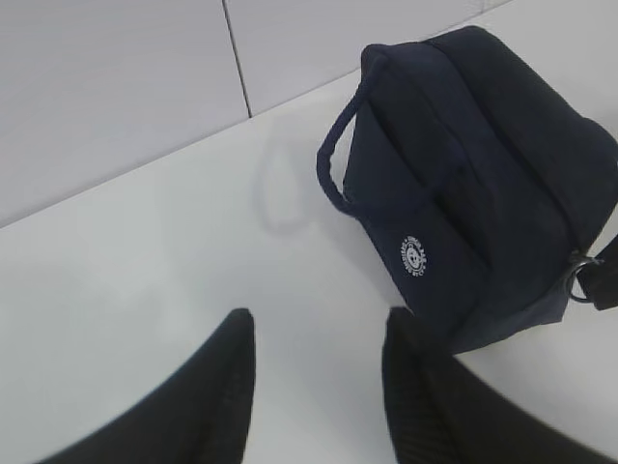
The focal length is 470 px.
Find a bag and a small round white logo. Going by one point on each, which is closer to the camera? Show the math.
Bag: pixel (481, 184), depth ≈ 28.8 cm
Small round white logo: pixel (412, 253), depth ≈ 38.2 cm
Comparison: 28.8 < 38.2
Closer: bag
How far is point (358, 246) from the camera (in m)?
0.48
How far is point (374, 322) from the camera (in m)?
0.44
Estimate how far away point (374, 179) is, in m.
0.40
